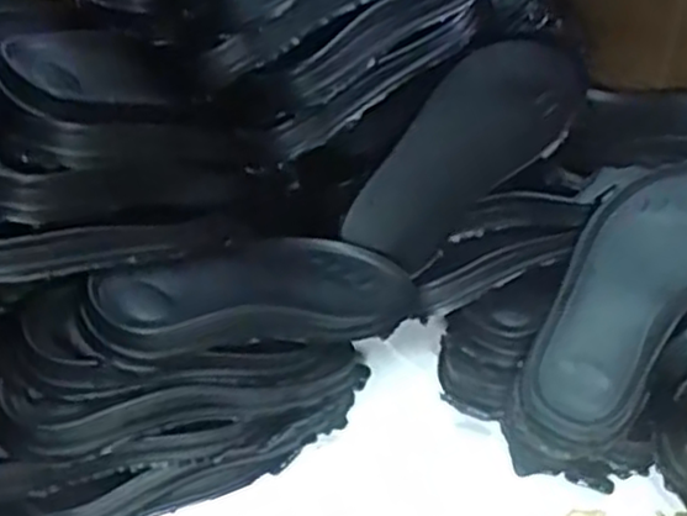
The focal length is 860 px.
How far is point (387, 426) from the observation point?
54.6cm

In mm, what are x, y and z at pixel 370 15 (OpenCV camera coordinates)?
(16, -144, 510)

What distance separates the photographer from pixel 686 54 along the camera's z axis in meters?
0.64

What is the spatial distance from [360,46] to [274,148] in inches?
3.10

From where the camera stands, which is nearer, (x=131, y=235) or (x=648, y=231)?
(x=131, y=235)

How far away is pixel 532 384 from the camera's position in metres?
0.50

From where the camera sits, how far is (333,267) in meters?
0.56

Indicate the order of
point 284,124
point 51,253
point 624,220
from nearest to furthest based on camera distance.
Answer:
point 51,253 < point 284,124 < point 624,220

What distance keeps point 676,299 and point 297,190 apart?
283 millimetres

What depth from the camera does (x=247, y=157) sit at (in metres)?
0.51

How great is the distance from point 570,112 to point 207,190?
0.867ft

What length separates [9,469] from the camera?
1.436 ft

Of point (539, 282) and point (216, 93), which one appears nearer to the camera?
point (216, 93)

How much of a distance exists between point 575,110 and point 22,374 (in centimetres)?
40.0

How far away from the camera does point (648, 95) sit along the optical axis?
25.44 inches

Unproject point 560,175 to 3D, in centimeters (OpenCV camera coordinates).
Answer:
(15.5, -5.8, 61.3)

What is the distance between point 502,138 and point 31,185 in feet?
1.02

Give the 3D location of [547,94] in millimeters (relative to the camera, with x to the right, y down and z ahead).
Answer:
(141, -113, 595)

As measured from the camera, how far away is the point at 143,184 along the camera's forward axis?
485 millimetres

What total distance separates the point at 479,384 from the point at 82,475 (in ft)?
0.82

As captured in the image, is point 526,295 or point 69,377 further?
point 526,295

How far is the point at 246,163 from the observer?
51.0 cm

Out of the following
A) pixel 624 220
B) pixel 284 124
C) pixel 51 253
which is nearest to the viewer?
pixel 51 253
